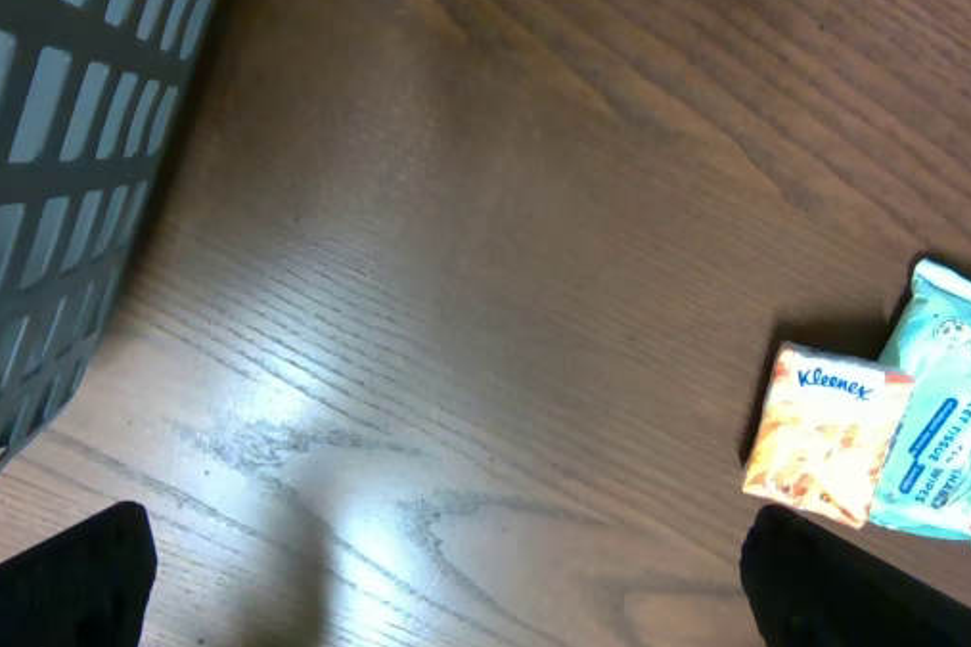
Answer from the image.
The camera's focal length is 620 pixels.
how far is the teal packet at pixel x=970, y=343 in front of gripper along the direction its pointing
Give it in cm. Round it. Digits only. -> 17
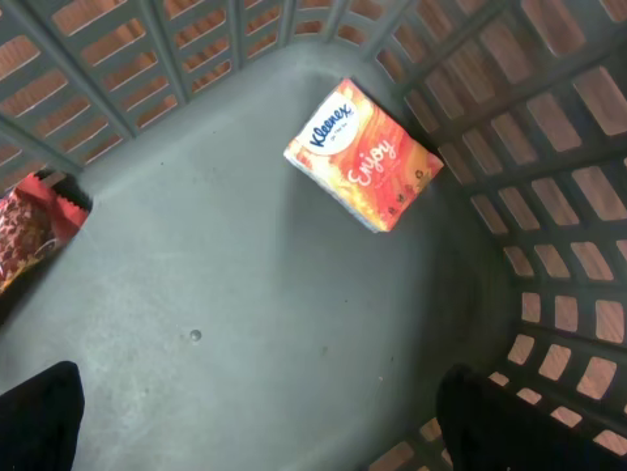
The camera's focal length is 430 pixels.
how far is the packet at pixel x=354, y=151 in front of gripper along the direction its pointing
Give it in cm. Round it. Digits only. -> 16
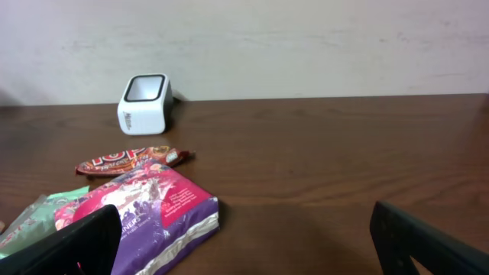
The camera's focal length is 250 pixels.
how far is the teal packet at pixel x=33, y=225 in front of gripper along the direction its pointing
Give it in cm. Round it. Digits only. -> 12
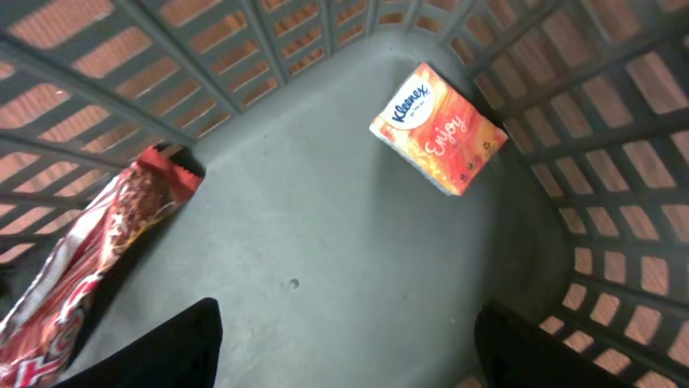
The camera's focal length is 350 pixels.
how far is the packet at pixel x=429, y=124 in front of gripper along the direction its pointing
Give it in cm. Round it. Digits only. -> 14
